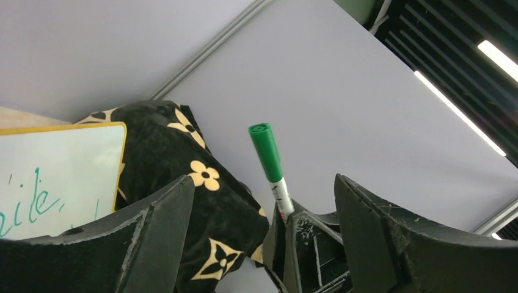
If this photo were flipped vertically, which side of the green cap @ (261, 133) would the ceiling light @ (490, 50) appear on, left or right?
Answer: right
If you cropped inward from the left edge of this photo, which would be cut off first, the green cap @ (261, 133) or the ceiling light?
Answer: the green cap
A rope from the camera is just long enough to reach the green cap @ (261, 133). Would it reach the ceiling light too?
Answer: no
With a dark bar growing down from the image's top, would the ceiling light stay uncovered longer than the green cap @ (261, 133)?
Answer: no
Towing the green cap @ (261, 133) and the ceiling light away from the lens together, is the ceiling light the trailing one?
Answer: no
